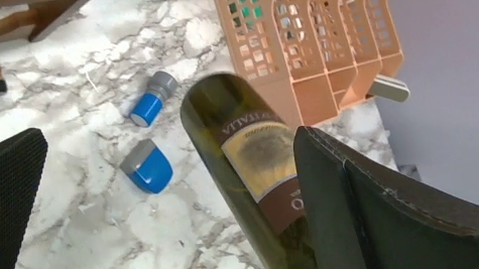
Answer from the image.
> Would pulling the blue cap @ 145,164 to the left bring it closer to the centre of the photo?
No.
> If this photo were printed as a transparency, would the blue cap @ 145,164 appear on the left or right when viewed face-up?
Left.
